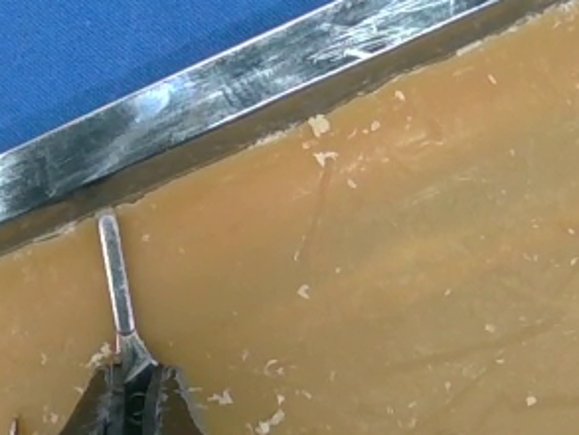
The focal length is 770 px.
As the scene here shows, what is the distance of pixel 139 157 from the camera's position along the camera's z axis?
141 mm

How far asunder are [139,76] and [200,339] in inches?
2.10

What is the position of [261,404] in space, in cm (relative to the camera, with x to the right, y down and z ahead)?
(-0.6, 3.7, 15.3)

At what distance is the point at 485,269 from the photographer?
0.158 metres

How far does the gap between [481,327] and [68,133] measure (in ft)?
0.291

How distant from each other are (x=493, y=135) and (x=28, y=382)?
0.104 m

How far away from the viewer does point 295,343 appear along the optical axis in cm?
15.4

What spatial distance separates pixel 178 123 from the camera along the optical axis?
0.141 meters

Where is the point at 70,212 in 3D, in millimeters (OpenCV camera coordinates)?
(-43, -1, 146)

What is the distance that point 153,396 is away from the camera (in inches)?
4.79

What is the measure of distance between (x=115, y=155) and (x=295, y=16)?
45 mm

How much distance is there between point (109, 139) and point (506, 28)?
7.9cm

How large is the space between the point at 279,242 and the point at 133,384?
1.62 inches

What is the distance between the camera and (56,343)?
148mm

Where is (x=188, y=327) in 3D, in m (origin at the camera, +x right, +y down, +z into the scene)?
(-0.020, 0.022, 0.151)

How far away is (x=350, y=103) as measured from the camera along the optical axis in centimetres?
15.3

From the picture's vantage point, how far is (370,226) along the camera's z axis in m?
0.155

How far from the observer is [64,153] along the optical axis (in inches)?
5.47
